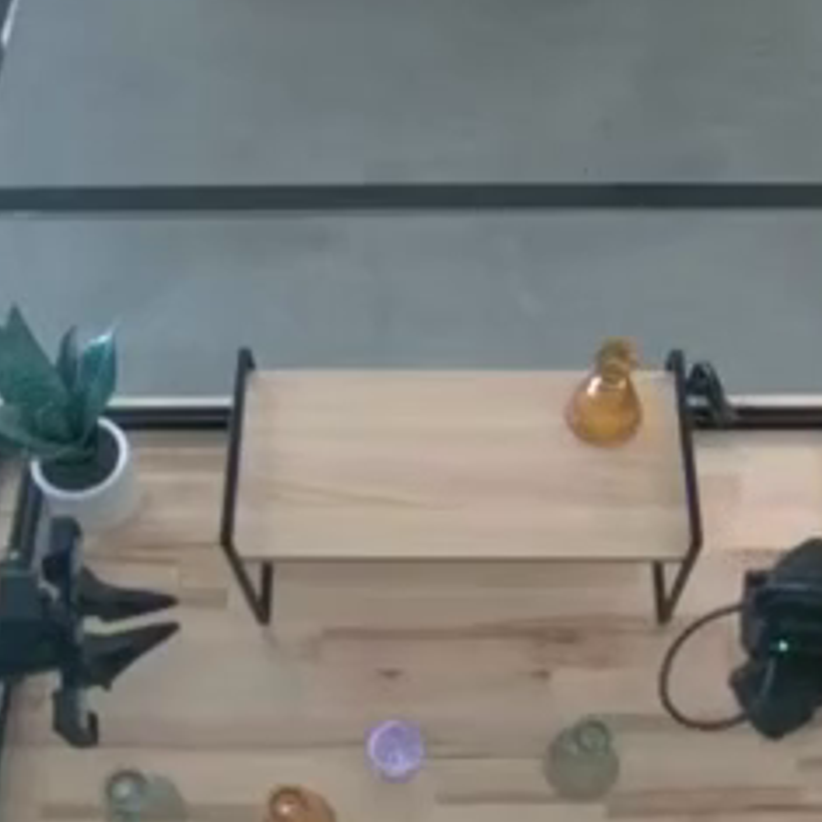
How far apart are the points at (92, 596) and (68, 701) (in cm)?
9.1
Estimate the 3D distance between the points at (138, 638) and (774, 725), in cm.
49.9
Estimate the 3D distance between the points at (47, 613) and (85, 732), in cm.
10.1
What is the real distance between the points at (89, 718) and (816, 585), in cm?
56.1
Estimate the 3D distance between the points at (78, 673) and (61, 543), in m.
0.111
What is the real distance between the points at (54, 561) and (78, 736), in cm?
14.9
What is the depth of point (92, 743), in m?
0.867
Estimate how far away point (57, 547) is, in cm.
89.8
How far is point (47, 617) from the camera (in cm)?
87.4
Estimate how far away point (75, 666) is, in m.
0.863
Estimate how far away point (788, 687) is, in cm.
85.8
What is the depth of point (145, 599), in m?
0.898
